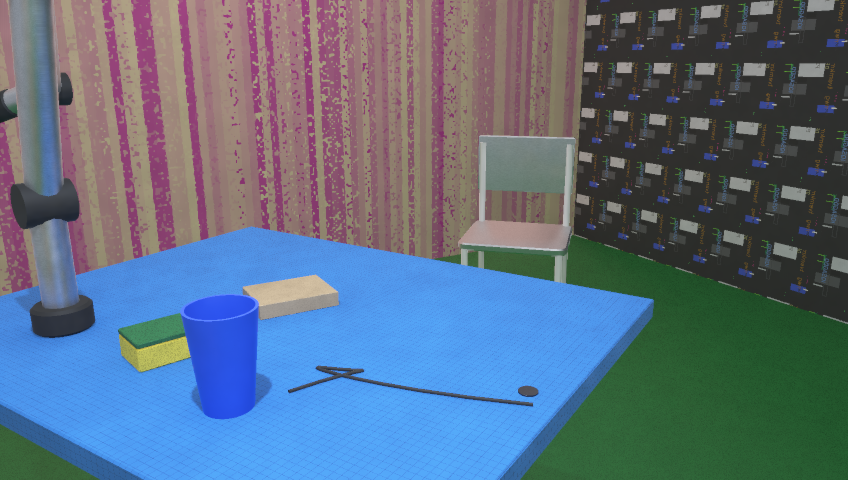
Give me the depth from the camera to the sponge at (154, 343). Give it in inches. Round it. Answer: 30
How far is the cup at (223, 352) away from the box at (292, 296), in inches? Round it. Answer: 12
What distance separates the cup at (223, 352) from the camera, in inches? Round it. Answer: 25
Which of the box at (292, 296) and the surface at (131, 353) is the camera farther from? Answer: box at (292, 296)
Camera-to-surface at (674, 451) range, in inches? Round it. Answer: 81
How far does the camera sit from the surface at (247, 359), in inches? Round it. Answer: 26
